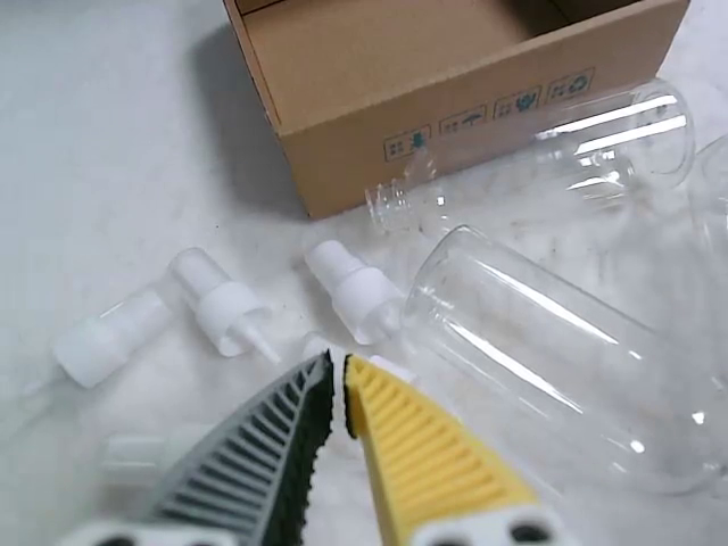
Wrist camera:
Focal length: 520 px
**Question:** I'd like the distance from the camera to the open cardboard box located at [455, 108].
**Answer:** approximately 163 mm

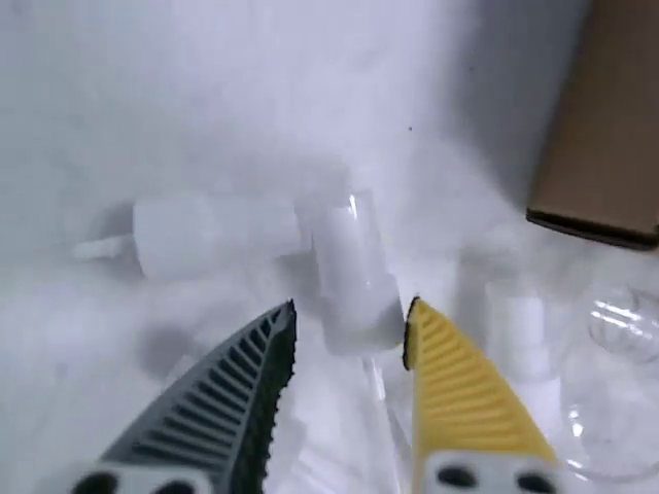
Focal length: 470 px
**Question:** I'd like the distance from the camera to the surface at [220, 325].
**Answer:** approximately 143 mm

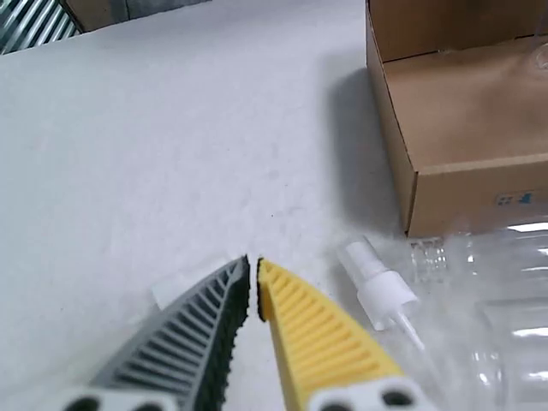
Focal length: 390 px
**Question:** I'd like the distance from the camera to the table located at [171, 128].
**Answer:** approximately 270 mm

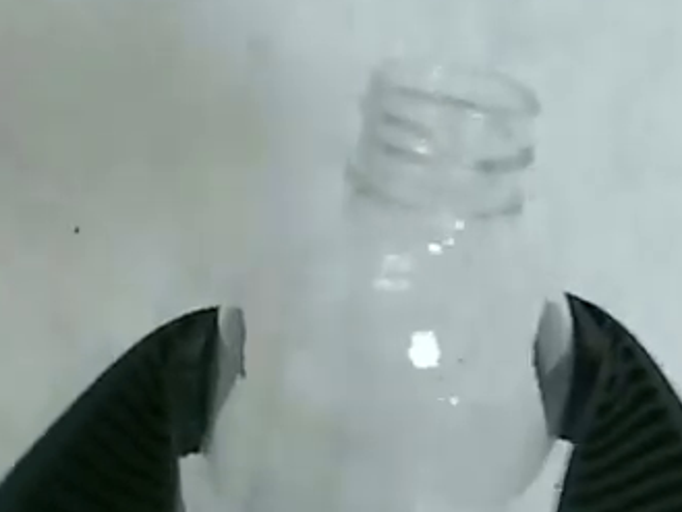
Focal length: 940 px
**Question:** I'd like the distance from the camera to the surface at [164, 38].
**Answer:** approximately 177 mm

